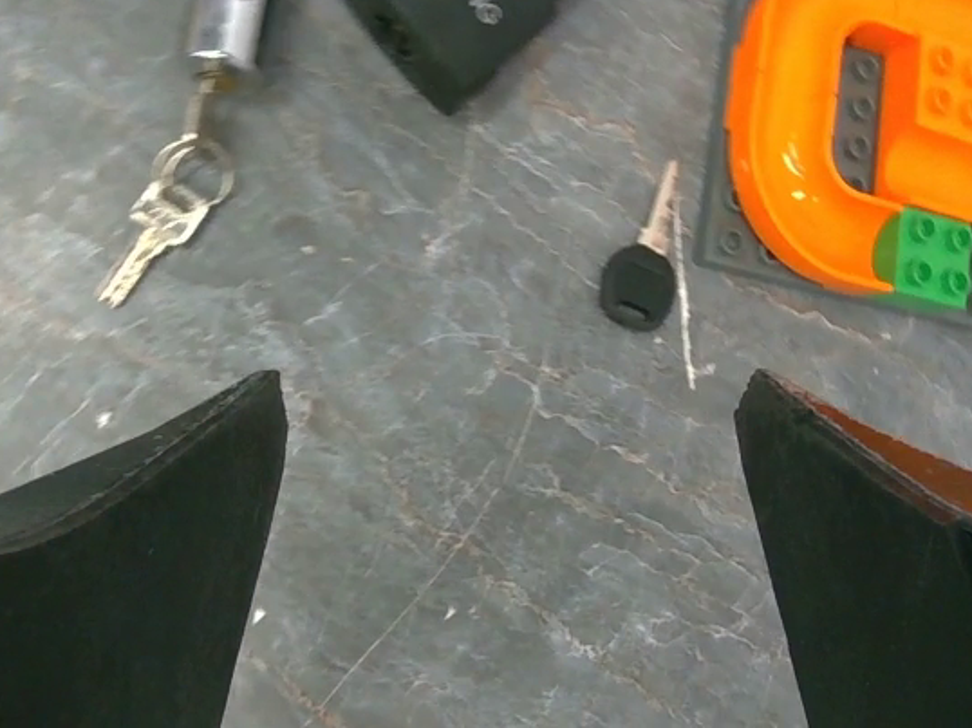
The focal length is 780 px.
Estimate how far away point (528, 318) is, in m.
0.261
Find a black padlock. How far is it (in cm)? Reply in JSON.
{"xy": [452, 4], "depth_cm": 23.4}
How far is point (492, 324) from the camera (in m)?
0.257
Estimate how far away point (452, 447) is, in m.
0.249
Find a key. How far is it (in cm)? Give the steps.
Location: (170, 217)
Endpoints: (103, 300), (187, 187)
Apparent span = sqrt((187 - 103)**2 + (300 - 187)**2) = 141 px
Physical span ~ 4.1 cm
Distance = focal length * physical span / apparent span = 780 * 4.1 / 141 = 22.7 cm
